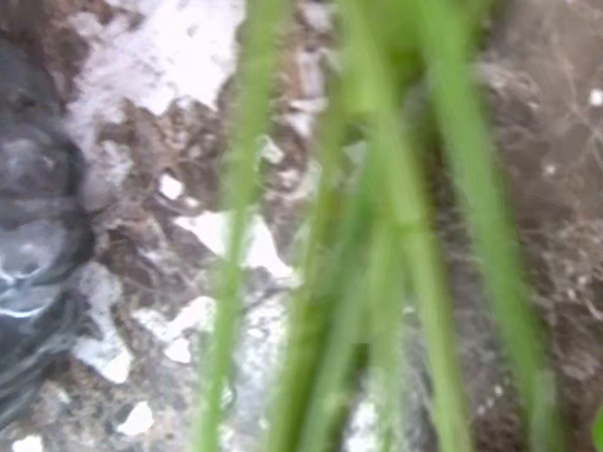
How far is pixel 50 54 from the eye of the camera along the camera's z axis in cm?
13.8

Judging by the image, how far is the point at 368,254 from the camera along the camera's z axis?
0.104 m

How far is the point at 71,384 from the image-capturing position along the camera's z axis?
0.141 m

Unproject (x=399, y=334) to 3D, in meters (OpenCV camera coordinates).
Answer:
(0.020, 0.020, 0.104)

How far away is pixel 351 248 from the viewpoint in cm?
10.6

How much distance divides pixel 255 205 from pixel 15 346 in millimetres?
53

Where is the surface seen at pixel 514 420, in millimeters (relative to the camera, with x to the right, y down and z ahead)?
(41, 35, 95)

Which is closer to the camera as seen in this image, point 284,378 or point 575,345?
point 575,345

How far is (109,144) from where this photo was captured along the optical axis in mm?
132

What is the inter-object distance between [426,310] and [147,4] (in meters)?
0.086

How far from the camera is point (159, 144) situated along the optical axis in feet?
0.416

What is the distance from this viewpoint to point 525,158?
0.091 m

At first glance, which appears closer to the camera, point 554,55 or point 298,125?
point 554,55

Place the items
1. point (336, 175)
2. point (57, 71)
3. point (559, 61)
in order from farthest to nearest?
point (57, 71) > point (336, 175) > point (559, 61)

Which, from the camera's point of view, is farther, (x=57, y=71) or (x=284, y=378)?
(x=57, y=71)

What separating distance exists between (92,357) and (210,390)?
31mm

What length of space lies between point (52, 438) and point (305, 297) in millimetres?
72

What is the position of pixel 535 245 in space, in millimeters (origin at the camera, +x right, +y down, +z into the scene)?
(44, 4, 91)

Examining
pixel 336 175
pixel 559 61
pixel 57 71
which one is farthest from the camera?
pixel 57 71

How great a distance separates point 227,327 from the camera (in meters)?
0.121

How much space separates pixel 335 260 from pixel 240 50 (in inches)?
1.79

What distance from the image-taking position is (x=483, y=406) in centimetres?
9.7

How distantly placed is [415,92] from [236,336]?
0.061m
